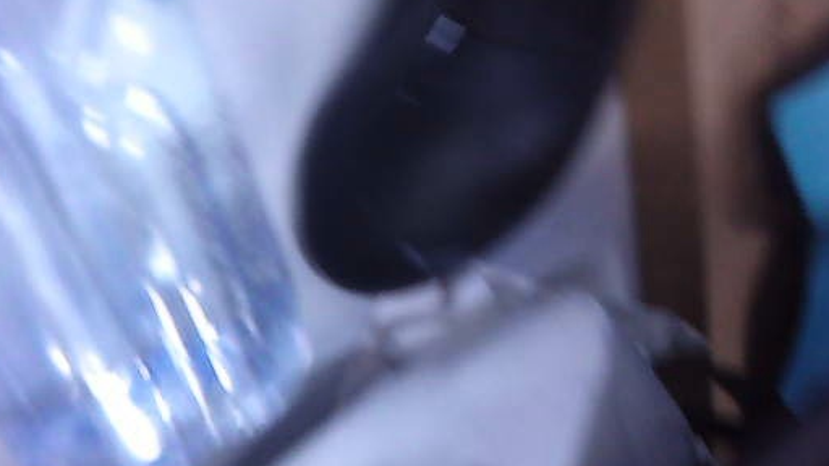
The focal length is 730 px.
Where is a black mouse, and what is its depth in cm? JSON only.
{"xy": [452, 118], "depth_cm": 15.1}
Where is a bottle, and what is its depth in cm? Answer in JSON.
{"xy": [46, 183], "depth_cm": 14.1}
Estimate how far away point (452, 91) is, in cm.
14.9
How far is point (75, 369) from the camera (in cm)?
15.5
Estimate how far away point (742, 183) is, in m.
0.23
